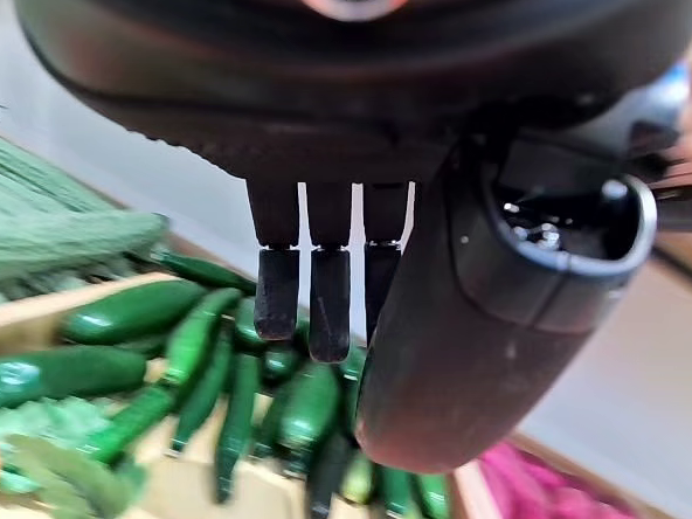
Identify whichever of the spot at pixel (381, 438) and the spot at pixel (168, 441) lies farther from the camera.

spot at pixel (168, 441)

Identify whichever of the spot at pixel (438, 421) and the spot at pixel (394, 260) lies farther from the camera.

spot at pixel (394, 260)

Identify whichever of the spot at pixel (409, 258) and the spot at pixel (339, 500) lies farther from the camera.

spot at pixel (339, 500)

In this picture, how far from the camera is the spot at pixel (417, 247)? (in centimetres)

6.3

